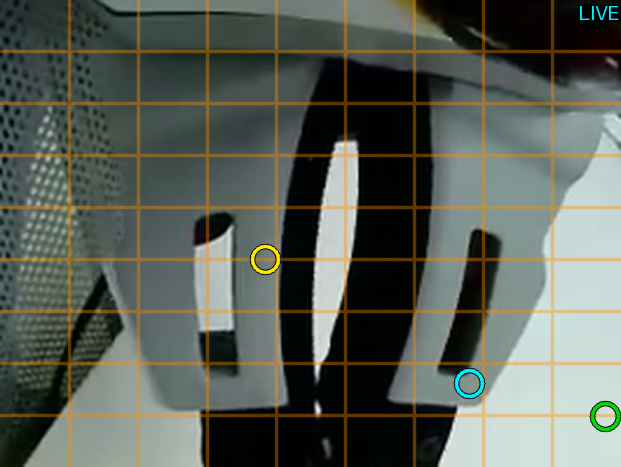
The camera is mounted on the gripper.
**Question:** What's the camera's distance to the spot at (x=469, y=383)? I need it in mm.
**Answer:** 92

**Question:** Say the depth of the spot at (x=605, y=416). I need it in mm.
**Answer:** 333

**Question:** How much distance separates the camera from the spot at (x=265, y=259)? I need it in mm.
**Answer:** 85

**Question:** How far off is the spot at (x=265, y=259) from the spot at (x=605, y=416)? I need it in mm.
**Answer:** 376

